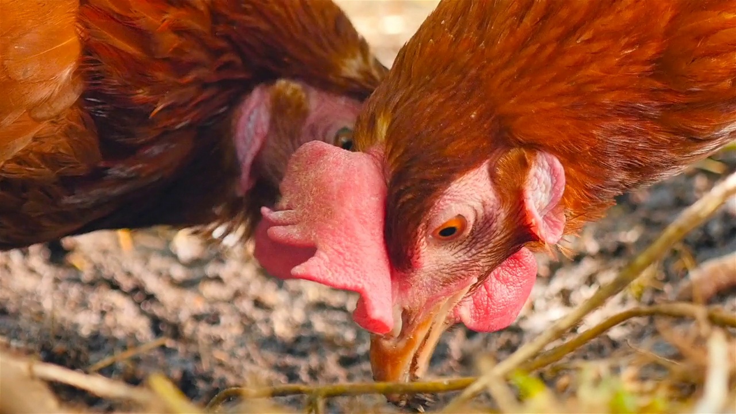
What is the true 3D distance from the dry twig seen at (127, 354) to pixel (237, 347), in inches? 1.4
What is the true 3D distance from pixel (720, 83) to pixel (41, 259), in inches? 9.7
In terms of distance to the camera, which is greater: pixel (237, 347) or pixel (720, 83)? pixel (237, 347)
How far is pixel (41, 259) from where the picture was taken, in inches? 14.4
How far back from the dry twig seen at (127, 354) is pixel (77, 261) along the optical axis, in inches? 2.2
